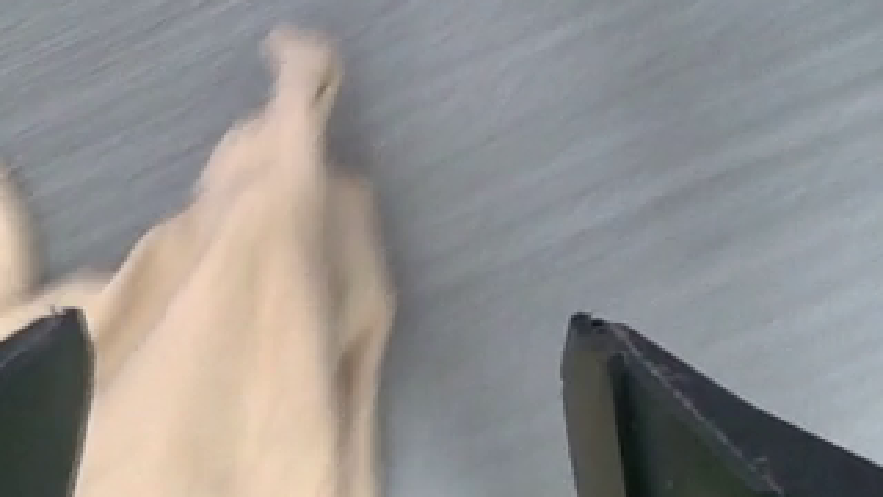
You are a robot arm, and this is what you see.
In the pointing direction, the distance still to close between the jaws and the tan cloth @ (227, 487) is 5.8 centimeters.
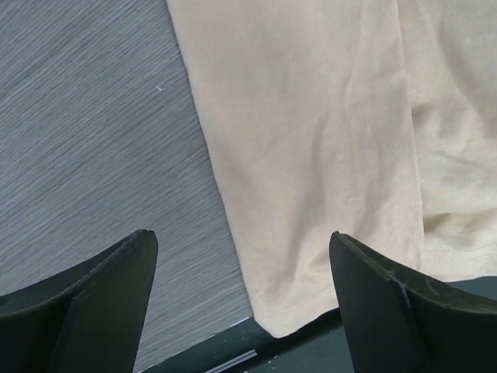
In the pointing direction, the distance still to close between the jaws and the tan cloth @ (312, 75) is 11.1 centimeters.
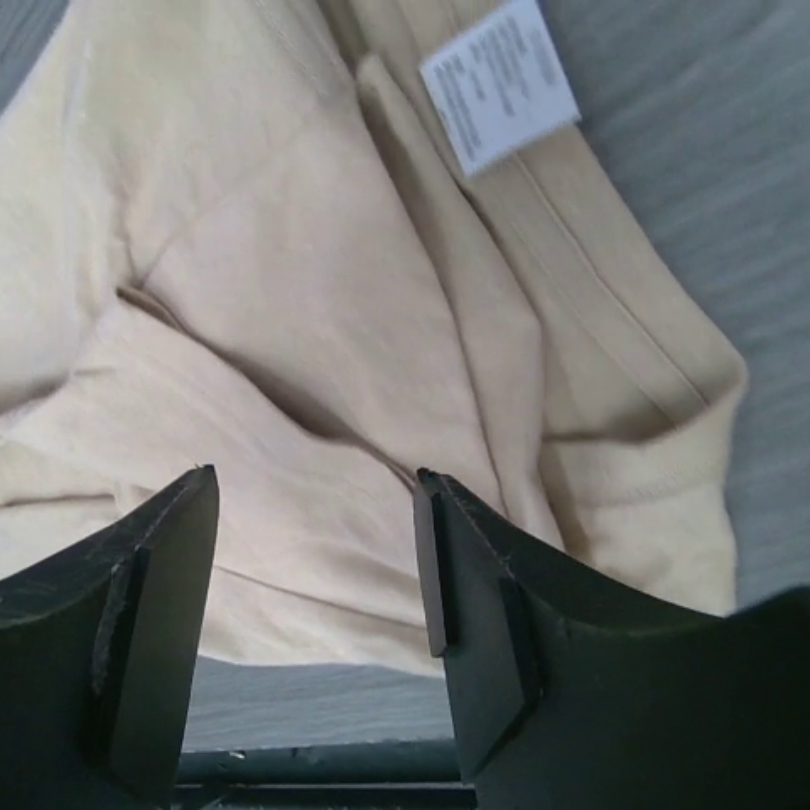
In the pointing direction, the distance still to close between the jaws and the white label @ (496, 83) is 7.5 centimeters.
